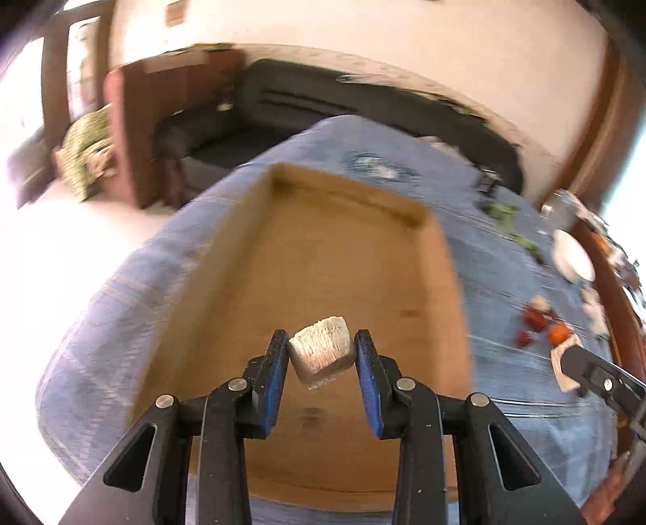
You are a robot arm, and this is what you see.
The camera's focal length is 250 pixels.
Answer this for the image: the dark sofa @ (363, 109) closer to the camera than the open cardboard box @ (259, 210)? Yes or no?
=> No.
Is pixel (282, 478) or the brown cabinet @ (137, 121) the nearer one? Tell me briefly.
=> Pixel (282, 478) is in front.
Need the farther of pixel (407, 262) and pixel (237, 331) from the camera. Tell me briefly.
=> I think pixel (407, 262).
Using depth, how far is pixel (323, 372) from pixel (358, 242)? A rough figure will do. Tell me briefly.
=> My estimate is 183 mm.
